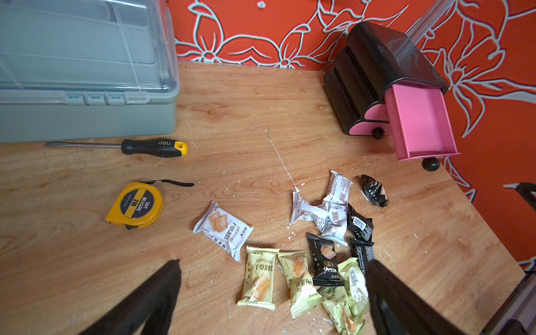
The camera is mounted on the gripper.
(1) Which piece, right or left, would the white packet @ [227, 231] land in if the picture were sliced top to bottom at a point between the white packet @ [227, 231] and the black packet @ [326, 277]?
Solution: left
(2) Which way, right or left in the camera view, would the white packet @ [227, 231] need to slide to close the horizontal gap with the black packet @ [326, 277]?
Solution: right
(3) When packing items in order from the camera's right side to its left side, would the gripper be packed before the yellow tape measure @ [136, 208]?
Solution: yes
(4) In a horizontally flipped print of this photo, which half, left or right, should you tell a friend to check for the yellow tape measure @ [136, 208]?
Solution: right
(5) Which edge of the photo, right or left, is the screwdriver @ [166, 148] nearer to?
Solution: left
